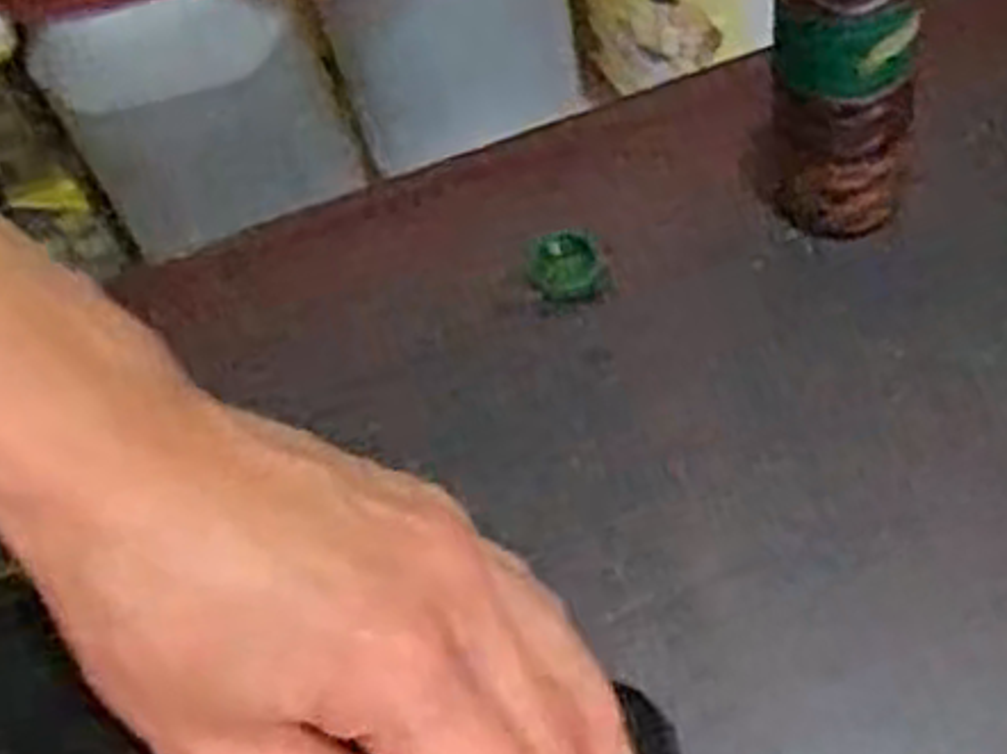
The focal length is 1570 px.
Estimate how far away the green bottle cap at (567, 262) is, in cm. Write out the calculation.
Opposite edges: (528, 268), (606, 268)
Physical span ≈ 3.6 cm
Span in pixels = 606 - 528 = 78 px
Distance = focal length × physical span / span in pixels = 1570 × 3.6 / 78 = 72.5 cm
